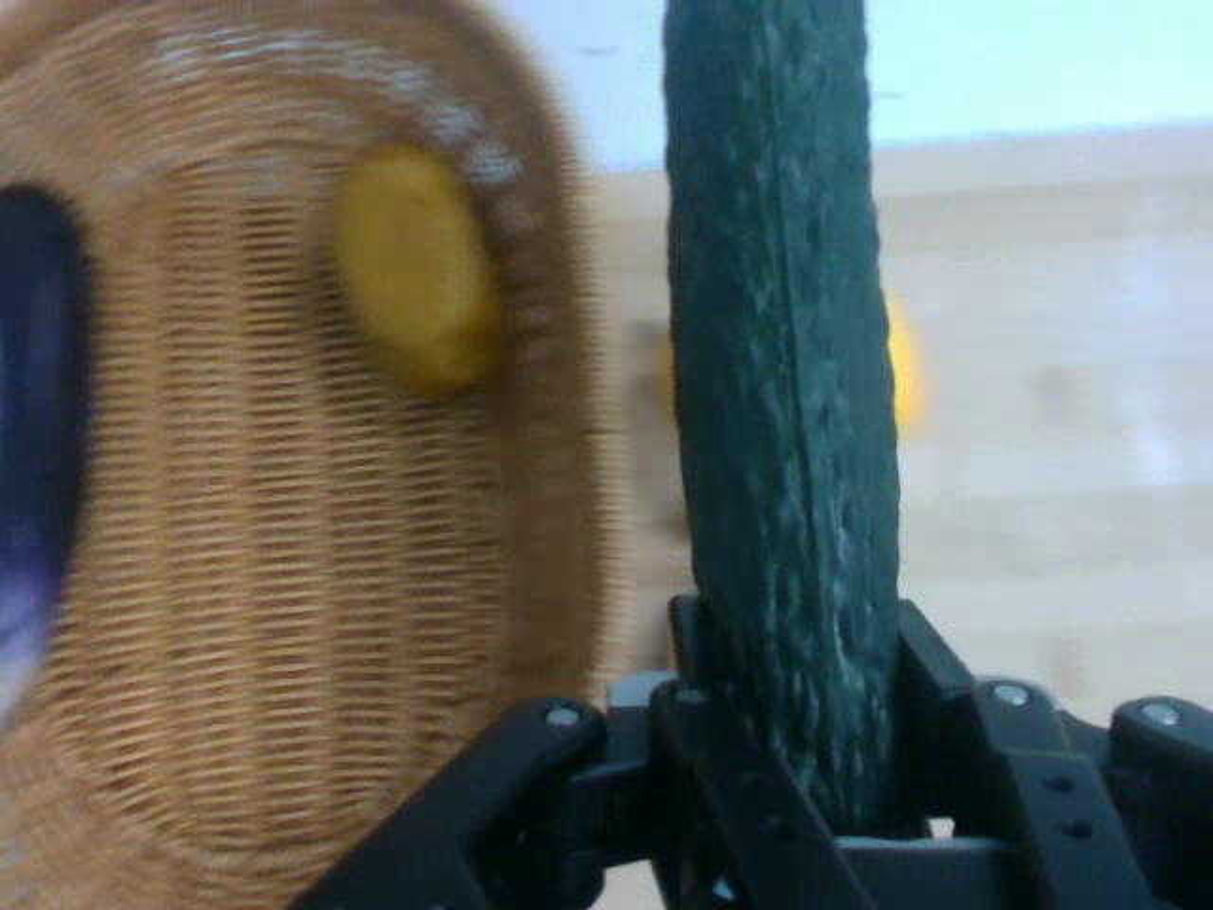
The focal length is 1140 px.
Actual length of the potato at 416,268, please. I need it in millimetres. 89 millimetres
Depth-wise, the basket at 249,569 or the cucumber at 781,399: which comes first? the cucumber
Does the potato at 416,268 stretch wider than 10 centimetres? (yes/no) no
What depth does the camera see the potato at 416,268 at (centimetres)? 37.9 centimetres
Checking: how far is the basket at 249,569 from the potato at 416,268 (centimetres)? 12.8 centimetres
